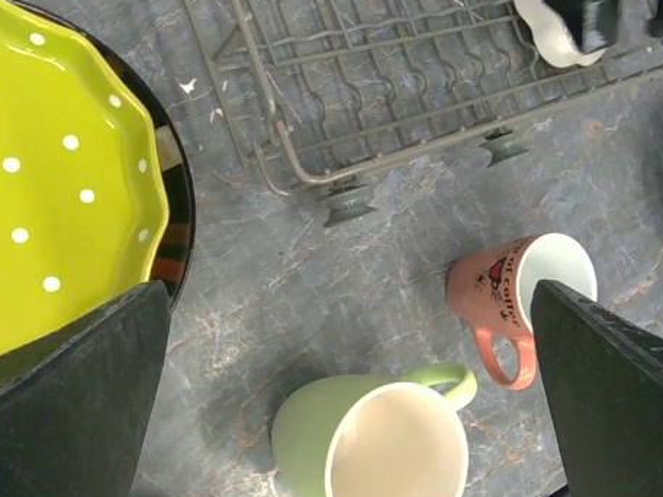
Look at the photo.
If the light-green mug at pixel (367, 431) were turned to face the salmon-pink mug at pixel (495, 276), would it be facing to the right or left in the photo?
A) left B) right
B) right
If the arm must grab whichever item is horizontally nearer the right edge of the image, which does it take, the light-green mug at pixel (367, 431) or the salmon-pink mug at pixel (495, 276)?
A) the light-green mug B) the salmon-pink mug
B) the salmon-pink mug
